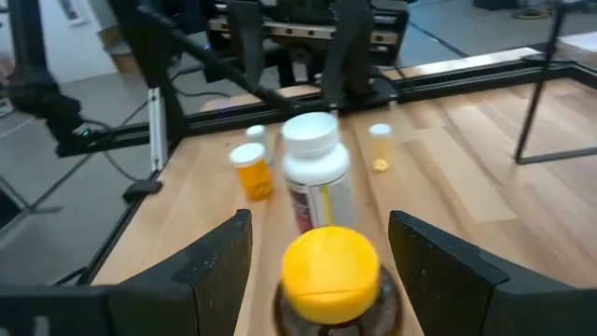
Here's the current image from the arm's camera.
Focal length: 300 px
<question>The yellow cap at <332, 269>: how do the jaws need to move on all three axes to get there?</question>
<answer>It's 0.6cm right, 3.7cm down and 2.0cm forward.</answer>
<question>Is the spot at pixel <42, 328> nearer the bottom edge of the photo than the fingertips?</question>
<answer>Yes.</answer>
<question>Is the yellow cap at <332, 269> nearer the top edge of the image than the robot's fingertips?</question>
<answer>No.</answer>
